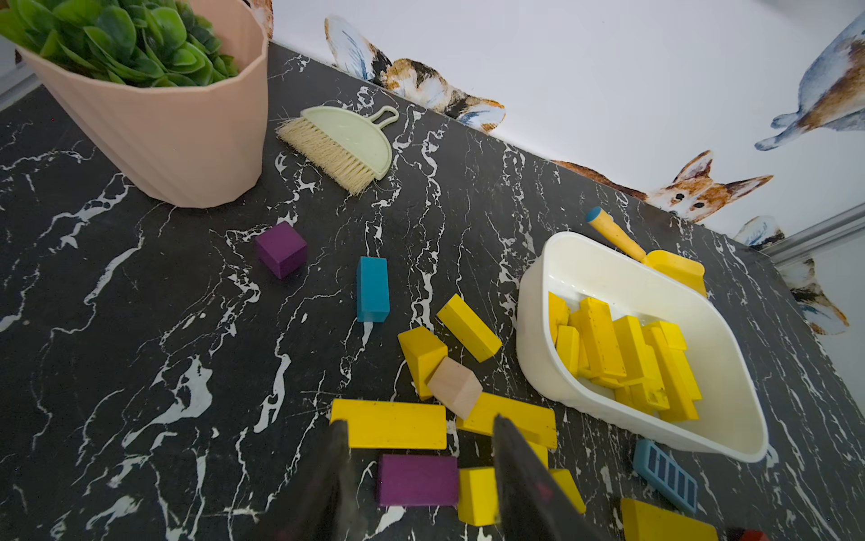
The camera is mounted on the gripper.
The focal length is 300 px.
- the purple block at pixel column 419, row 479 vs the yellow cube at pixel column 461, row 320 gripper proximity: The purple block
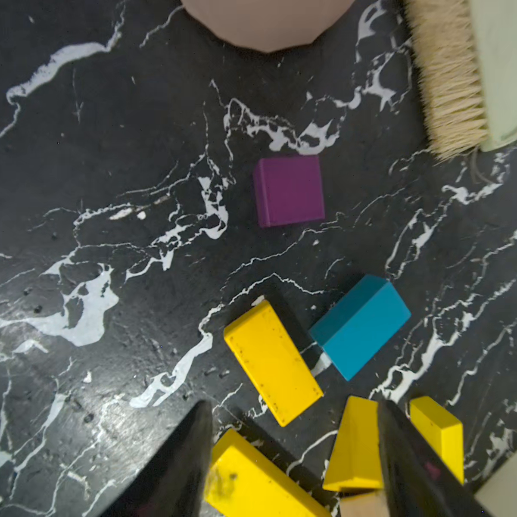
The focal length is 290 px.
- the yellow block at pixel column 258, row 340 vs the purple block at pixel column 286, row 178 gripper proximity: The yellow block
